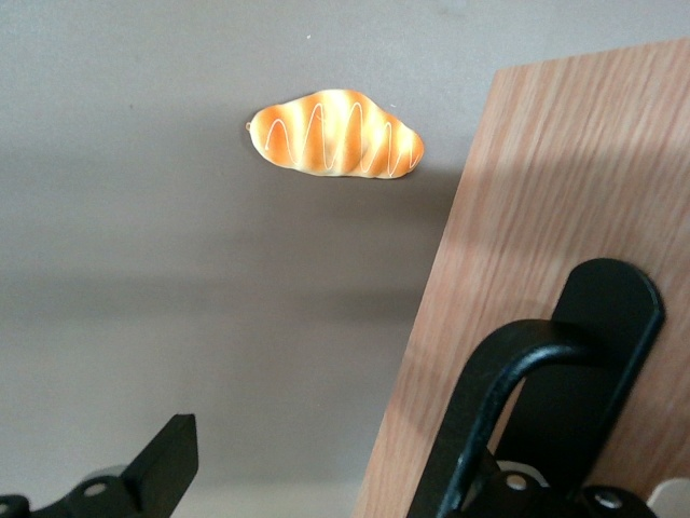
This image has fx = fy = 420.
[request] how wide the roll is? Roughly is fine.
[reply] 61 mm
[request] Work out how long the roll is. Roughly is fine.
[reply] 132 mm
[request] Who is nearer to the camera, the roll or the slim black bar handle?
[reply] the slim black bar handle
